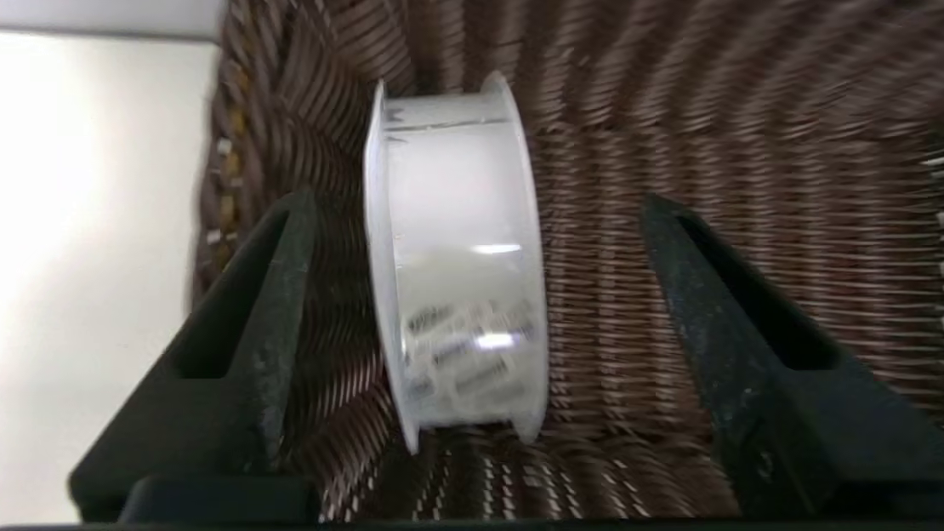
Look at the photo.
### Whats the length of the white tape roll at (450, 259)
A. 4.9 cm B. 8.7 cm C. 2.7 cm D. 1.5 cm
B. 8.7 cm

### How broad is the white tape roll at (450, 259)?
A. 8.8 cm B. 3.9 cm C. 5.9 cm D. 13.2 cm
B. 3.9 cm

